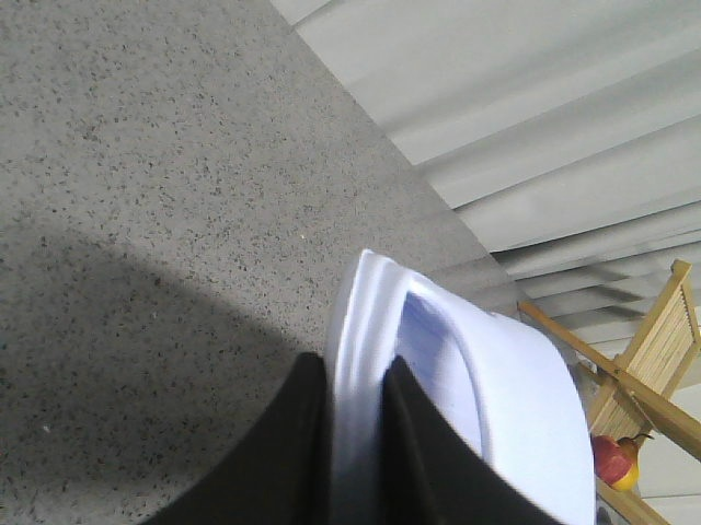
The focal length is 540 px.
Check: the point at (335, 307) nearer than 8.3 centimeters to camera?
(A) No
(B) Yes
A
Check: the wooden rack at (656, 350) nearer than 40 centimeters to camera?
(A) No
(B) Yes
A
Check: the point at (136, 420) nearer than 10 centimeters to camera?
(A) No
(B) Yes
A
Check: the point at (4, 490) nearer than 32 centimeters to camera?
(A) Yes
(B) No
A
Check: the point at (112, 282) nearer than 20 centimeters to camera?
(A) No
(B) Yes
A
